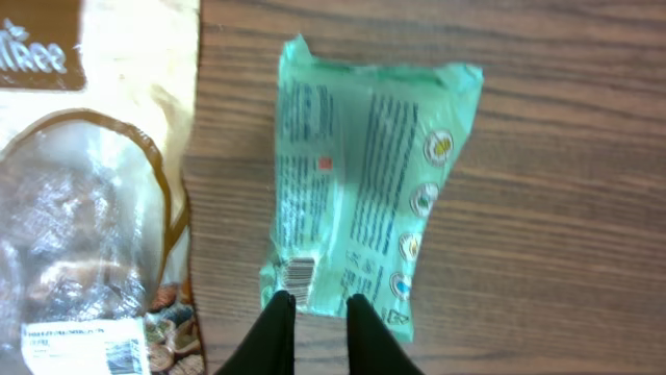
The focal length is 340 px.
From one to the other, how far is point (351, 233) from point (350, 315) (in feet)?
0.18

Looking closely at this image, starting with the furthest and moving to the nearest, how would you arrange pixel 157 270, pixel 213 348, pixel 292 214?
pixel 213 348 → pixel 157 270 → pixel 292 214

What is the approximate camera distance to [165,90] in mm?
150

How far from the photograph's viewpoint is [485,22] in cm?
13.9

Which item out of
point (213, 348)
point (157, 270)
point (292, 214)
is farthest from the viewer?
point (213, 348)

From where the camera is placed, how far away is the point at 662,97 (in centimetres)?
14.0

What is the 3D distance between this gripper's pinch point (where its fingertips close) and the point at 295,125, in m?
0.07

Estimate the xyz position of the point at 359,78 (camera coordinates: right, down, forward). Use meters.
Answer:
(0.010, -0.036, 0.114)

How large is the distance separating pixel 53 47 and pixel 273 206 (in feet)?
0.37

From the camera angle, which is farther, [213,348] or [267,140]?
[213,348]

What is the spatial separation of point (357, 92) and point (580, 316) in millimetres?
157

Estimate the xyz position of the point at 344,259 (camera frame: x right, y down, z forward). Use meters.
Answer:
(0.006, 0.031, 0.141)

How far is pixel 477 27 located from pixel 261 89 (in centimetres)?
9.6

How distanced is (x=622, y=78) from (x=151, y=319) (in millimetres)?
236

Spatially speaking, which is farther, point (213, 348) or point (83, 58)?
point (213, 348)

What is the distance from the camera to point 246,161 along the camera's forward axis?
0.532 ft

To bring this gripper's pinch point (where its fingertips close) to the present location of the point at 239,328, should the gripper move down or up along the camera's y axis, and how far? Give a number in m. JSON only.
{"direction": "down", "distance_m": 0.043}

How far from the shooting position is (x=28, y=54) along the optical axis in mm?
139

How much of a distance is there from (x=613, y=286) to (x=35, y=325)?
0.883ft

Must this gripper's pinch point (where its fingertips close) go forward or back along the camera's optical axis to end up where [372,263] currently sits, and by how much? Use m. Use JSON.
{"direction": "forward", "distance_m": 0.041}

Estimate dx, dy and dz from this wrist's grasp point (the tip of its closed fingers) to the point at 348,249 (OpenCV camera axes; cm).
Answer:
(0.8, -0.9, 4.4)

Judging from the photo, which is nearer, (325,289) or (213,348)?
(325,289)

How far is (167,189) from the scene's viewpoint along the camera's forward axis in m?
0.16

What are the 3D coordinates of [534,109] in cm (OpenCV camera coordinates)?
(8.9, -3.3, 14.5)

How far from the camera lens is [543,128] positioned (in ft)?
0.48

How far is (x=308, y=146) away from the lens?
12.5 cm

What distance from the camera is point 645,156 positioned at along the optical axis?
0.14 metres
